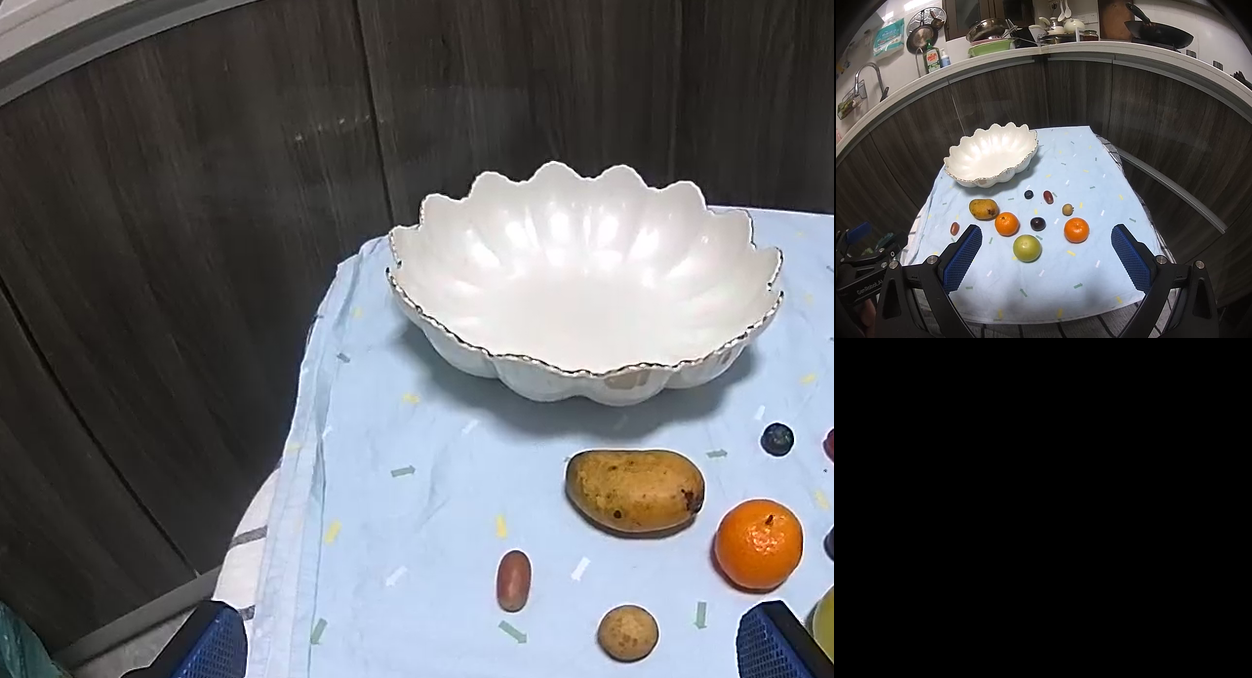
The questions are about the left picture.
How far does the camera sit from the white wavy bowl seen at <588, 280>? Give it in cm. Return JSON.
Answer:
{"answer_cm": 48.1}
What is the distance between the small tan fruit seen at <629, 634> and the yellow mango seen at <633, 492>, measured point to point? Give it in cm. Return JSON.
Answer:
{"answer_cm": 7.5}
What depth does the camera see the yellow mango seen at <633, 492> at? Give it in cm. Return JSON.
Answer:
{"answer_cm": 28.0}
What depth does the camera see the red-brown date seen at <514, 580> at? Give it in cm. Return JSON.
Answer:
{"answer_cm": 27.1}
